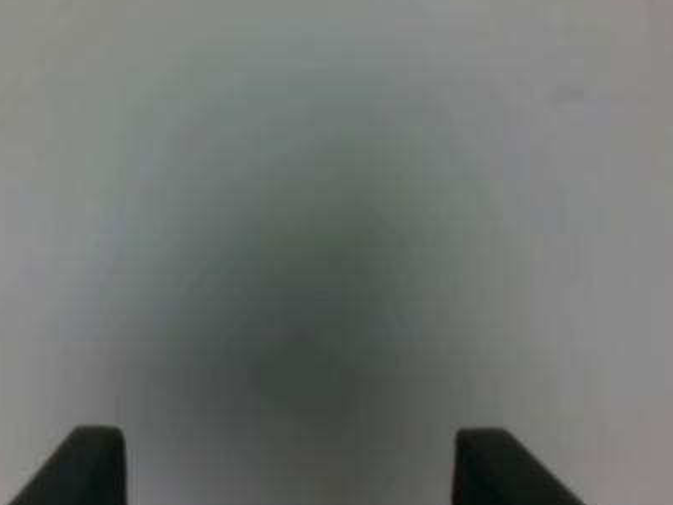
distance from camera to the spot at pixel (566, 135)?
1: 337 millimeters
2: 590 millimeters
1: 337 millimeters
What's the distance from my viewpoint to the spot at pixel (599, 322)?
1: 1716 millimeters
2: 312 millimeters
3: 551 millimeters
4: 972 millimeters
2: 312 millimeters
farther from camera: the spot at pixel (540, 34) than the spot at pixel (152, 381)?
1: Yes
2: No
1: Yes
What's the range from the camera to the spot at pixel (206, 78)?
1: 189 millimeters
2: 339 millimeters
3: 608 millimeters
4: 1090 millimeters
2: 339 millimeters
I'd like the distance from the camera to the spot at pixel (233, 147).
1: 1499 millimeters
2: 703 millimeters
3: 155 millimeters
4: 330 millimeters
4: 330 millimeters
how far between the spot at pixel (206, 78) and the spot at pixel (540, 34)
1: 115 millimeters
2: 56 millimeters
1: 115 millimeters
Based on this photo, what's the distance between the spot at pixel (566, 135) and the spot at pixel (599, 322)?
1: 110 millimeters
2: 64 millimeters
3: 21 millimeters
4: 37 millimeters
2: 64 millimeters
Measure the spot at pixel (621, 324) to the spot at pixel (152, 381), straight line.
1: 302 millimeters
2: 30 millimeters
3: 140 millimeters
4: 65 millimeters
3: 140 millimeters
